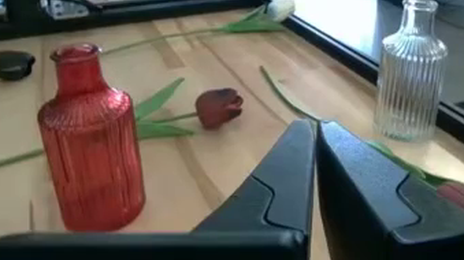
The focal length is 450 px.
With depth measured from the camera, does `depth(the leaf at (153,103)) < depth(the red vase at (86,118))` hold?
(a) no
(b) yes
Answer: a
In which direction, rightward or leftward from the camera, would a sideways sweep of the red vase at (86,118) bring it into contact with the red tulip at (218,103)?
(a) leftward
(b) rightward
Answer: b
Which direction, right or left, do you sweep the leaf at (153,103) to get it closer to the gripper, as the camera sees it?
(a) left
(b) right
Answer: b
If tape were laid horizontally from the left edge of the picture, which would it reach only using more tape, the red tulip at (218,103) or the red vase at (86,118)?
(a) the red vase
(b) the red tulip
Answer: b
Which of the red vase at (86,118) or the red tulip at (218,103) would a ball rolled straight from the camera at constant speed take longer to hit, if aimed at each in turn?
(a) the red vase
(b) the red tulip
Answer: b
